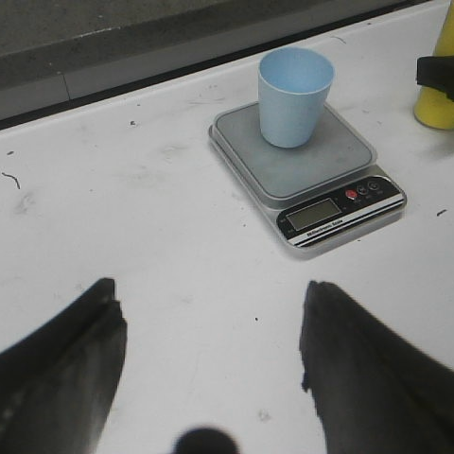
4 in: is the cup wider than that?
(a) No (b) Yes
a
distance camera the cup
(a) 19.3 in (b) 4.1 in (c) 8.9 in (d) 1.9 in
a
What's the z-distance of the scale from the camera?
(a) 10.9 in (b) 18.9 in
b
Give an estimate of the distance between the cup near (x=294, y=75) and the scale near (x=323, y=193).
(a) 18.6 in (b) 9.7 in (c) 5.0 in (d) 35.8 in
c
